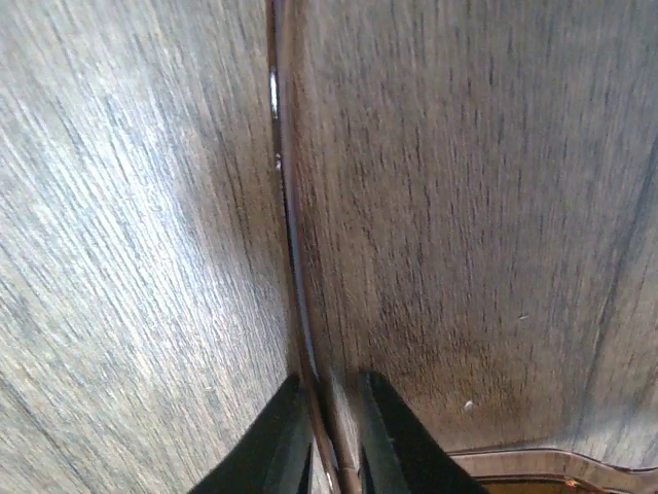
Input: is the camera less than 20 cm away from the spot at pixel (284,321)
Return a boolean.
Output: true
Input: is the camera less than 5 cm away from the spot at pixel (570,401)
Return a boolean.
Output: false
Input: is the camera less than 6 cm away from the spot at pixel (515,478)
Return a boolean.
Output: false
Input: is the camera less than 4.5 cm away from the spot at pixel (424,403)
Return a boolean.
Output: false
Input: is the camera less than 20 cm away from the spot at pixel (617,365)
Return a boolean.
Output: true
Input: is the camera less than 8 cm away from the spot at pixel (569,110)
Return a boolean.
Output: true
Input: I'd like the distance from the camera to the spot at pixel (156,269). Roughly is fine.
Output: approximately 8 cm
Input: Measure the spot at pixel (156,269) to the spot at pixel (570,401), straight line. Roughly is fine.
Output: approximately 10 cm
